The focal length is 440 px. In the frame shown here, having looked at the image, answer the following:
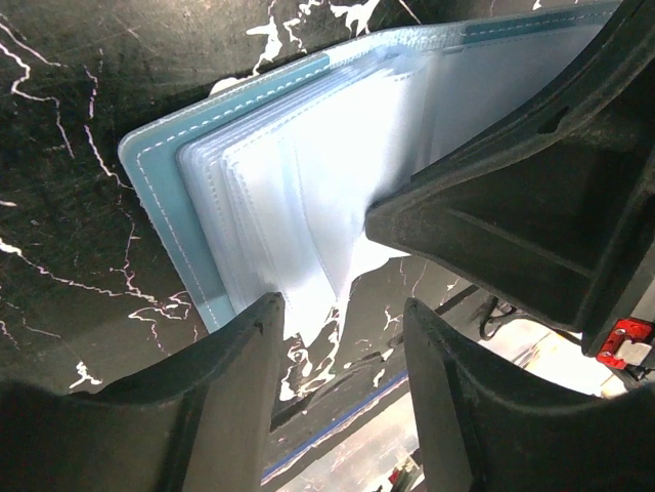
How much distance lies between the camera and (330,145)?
5.02 inches

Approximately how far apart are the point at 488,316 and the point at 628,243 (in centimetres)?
32.1

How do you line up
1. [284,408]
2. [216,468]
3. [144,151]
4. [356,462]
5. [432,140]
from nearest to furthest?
1. [216,468]
2. [144,151]
3. [432,140]
4. [284,408]
5. [356,462]

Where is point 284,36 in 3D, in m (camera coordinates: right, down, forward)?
(-0.010, -0.051, 0.109)

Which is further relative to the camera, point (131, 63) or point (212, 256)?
point (212, 256)

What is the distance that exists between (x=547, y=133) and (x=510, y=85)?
55 mm

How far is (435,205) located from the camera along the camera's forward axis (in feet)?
0.476

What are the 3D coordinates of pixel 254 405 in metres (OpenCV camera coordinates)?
(-0.017, 0.038, 0.105)

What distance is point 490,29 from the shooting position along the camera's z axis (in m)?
0.133

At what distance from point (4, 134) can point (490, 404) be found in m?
0.100

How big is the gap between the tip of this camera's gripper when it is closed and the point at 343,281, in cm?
2.9

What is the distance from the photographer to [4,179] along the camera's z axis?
0.094m

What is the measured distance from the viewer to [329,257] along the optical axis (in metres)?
0.160

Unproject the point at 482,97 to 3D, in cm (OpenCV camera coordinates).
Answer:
(5.3, -5.1, 15.0)

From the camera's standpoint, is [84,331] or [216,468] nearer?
[216,468]

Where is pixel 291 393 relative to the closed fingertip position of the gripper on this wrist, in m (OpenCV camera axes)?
(-0.026, 0.067, 0.112)

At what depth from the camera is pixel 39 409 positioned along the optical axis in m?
0.038

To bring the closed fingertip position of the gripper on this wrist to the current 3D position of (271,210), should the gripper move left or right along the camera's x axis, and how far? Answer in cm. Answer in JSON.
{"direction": "left", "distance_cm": 2.0}

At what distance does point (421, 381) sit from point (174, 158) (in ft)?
0.267

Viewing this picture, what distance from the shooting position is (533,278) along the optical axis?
5.41 inches

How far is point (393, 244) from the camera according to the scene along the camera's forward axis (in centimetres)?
16.3

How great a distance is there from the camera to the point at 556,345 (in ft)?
1.836

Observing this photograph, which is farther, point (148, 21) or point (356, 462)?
point (356, 462)

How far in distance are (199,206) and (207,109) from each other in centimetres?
2.5

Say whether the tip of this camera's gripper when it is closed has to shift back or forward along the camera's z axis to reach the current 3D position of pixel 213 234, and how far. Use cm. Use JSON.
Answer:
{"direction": "back", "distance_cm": 2.4}

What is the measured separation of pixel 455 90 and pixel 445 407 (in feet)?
0.334

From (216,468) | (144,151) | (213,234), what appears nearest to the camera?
(216,468)
